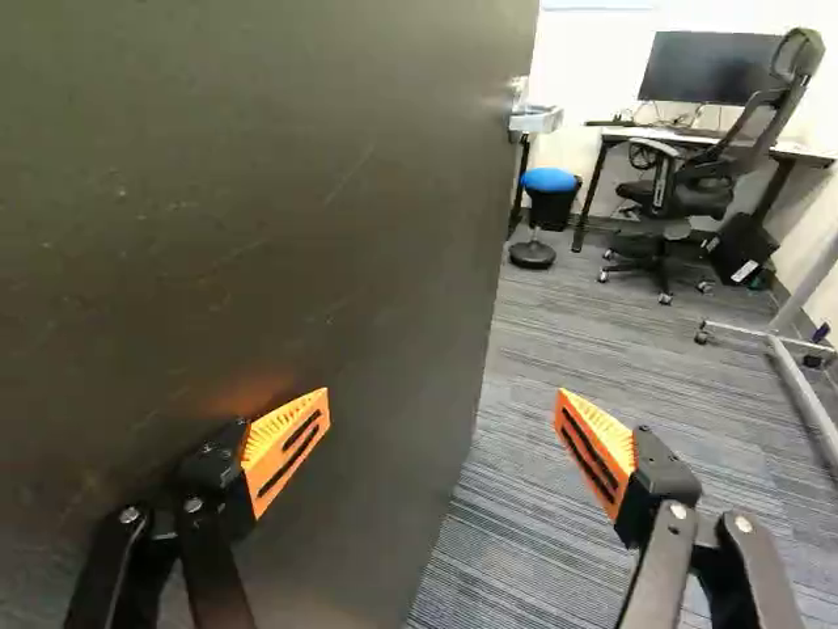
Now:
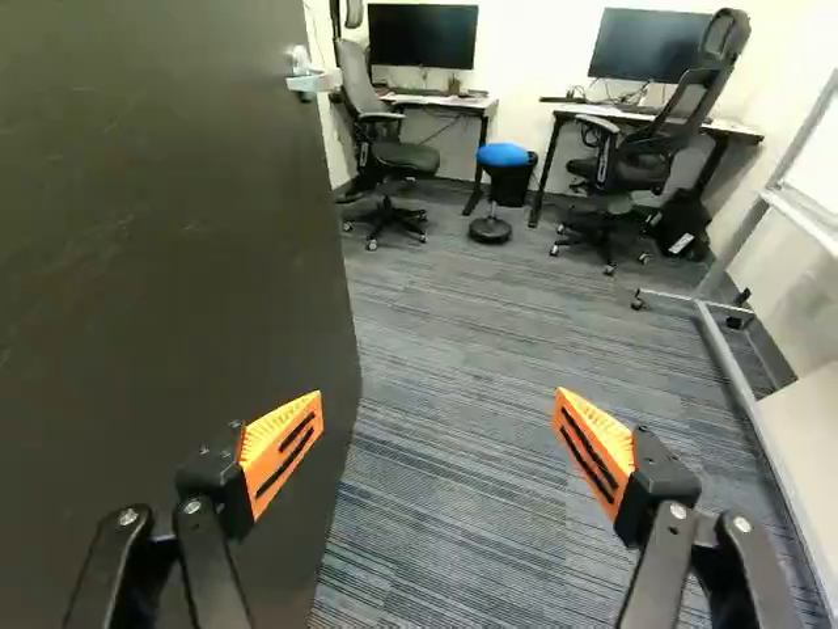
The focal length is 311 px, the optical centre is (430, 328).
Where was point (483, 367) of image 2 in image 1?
[533, 404]
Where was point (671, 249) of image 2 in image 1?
[732, 277]
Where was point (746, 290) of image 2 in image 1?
[825, 325]
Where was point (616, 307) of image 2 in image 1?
[676, 340]
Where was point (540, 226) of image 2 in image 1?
[584, 250]
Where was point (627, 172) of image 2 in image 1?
[688, 196]
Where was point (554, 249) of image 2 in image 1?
[602, 276]
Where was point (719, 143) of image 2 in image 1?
[783, 166]
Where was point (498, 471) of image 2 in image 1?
[555, 529]
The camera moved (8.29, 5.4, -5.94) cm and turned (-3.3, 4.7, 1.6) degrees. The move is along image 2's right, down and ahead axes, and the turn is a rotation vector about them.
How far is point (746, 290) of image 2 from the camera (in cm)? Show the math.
Match in image 1: (825, 325)
Lens distortion: too large to triangulate
Depth ≈ 163.8 cm
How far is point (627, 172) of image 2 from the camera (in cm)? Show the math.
Match in image 1: (688, 196)
Lens distortion: small
With the camera's turn undone = (688, 196) rotated by (3.3, -4.7, -1.6) degrees = (650, 177)
Shift in x = 650 - 627 = 23 px
Pixels from centre = 650 - 430 = 220 px
Depth = (focal length · move right - pixels from centre · move ahead) / shift = (311 · 8.29 - 220 · (-5.94)) / 23 = (2578.19 - (-1306.8)) / 23 = 3884.99 / 23 = 168.9 cm
